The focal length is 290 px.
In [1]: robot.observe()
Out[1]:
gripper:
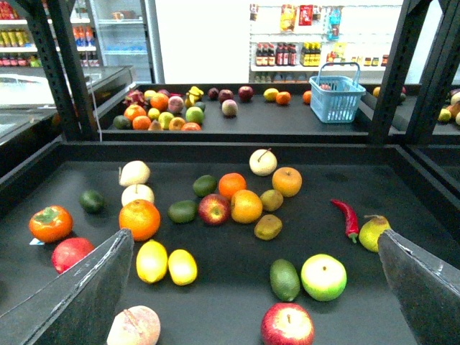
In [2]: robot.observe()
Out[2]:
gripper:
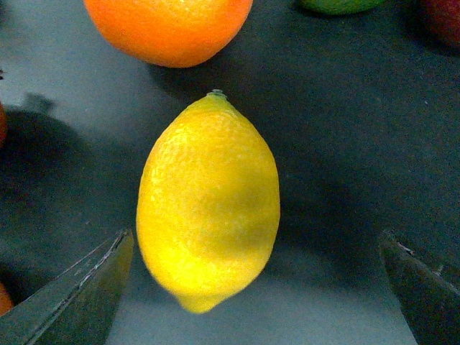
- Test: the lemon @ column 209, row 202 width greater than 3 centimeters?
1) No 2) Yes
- 2)
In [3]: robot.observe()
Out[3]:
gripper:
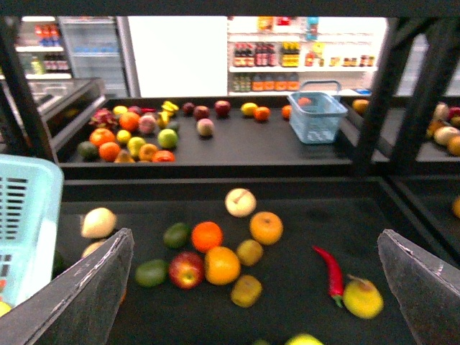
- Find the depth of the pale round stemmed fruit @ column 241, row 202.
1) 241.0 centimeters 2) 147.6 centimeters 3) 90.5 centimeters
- 3)
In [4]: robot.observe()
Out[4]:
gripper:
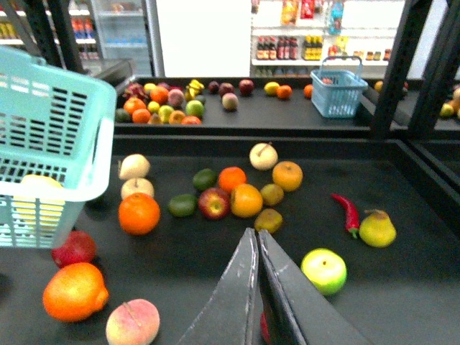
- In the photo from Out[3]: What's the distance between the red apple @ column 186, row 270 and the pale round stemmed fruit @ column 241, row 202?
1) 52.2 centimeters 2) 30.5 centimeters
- 2)
